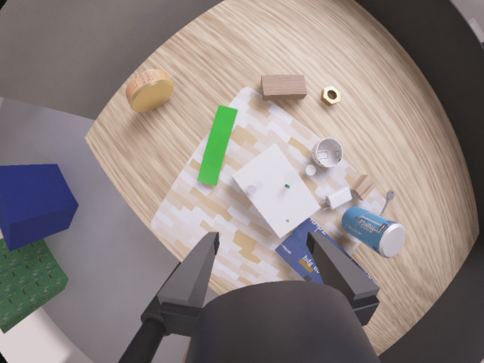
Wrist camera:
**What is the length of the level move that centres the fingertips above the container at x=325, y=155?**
14.6 centimeters

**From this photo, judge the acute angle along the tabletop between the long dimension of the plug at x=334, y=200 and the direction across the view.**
25 degrees

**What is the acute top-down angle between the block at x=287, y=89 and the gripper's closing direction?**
6 degrees

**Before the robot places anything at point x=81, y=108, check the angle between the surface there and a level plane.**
90 degrees

